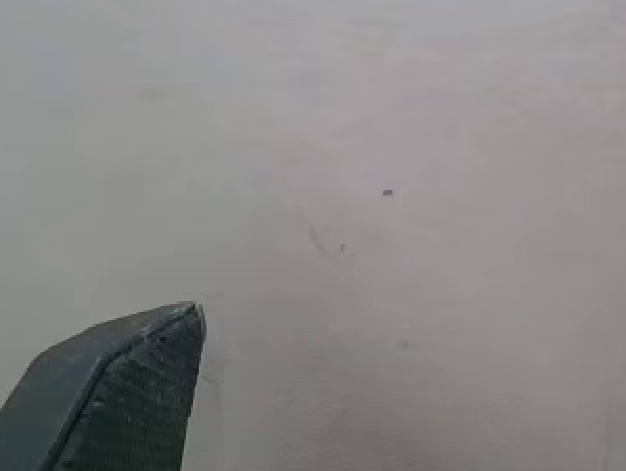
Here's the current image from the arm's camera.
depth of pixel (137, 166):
152 mm.
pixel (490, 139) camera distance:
147 mm.
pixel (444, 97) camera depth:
155 mm.
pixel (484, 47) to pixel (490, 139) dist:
26 mm.
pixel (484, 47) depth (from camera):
163 mm.
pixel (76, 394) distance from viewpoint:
72 mm.
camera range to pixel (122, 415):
76 mm.
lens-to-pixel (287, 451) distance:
114 mm.
